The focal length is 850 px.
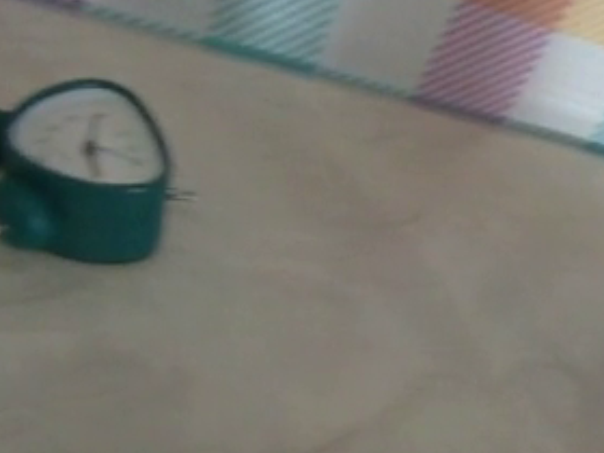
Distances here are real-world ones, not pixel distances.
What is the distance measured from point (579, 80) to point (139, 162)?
1.432 ft

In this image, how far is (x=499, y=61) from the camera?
704mm

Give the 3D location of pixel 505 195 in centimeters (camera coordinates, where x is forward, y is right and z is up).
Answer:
(62.4, 15.2, 2.3)

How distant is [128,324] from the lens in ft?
1.42

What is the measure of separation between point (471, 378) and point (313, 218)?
0.461 ft

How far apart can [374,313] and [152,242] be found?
0.13 m

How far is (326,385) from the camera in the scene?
1.446ft

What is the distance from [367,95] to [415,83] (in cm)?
7.0

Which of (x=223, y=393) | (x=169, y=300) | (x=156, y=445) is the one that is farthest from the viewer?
(x=169, y=300)

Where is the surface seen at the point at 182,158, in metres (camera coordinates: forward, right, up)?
(0.536, -0.071, 0.040)

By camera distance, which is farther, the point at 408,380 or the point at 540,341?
the point at 540,341

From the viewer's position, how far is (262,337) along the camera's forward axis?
0.45 meters

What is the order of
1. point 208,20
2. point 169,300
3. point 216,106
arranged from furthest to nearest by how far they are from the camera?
point 208,20, point 216,106, point 169,300

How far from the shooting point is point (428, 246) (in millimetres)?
550

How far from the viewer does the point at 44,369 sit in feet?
1.31

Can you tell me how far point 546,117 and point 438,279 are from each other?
0.28 meters

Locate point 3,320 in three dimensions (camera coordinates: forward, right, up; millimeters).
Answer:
(411, -137, -44)

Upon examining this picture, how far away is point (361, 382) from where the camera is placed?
17.66 inches

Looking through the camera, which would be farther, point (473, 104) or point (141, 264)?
point (473, 104)

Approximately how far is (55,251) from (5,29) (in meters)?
0.20

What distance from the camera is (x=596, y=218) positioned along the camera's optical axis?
641 millimetres

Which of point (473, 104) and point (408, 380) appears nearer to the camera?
point (408, 380)

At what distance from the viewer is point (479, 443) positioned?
1.451 ft
